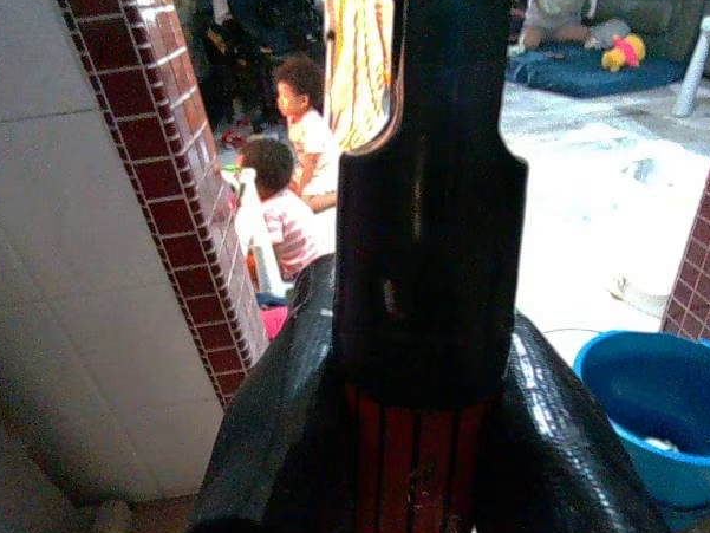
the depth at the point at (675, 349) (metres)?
0.822

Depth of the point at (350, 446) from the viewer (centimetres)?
6.3

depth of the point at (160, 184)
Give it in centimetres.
58.7

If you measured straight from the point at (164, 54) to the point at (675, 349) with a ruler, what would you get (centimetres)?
90.6

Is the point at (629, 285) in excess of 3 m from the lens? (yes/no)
No

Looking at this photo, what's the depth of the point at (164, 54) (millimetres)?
563

